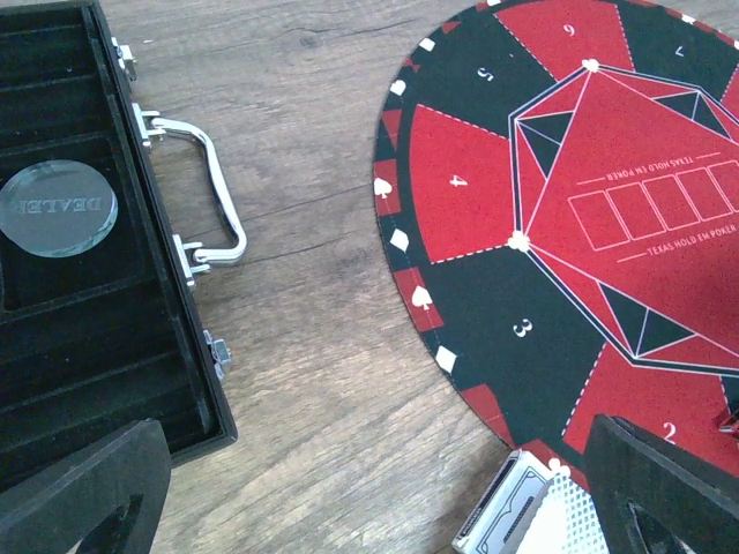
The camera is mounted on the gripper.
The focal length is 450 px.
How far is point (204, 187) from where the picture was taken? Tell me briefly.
Relative to the camera, point (204, 187) sits at a depth of 0.296 m.
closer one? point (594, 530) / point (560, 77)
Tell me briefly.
Out of point (594, 530) and point (560, 77), closest to the camera is point (594, 530).
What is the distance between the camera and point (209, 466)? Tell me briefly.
The z-distance from the camera to point (209, 466) is 0.238 m.
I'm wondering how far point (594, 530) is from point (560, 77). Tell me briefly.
Taking depth into account, point (560, 77) and point (594, 530) are 0.350 m apart.
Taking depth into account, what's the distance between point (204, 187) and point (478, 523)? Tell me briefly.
The vector from point (204, 187) to point (478, 523) has a length of 0.259 m.
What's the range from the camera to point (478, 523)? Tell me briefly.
Measured from the camera, point (478, 523) is 0.237 m away.
